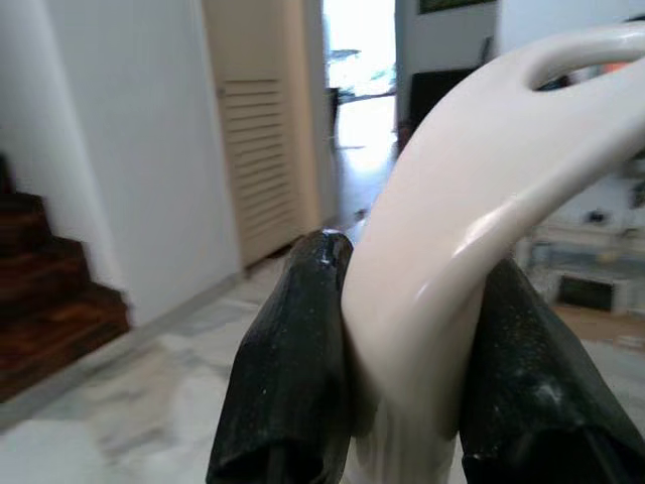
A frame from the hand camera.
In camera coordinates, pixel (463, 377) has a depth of 6 cm.
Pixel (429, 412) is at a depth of 6 cm.
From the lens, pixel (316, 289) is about 6 cm away.
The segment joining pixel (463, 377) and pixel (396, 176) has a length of 3 cm.
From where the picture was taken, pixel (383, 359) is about 6 cm away.
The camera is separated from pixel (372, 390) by 6 cm.
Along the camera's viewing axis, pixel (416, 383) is 6 cm out.
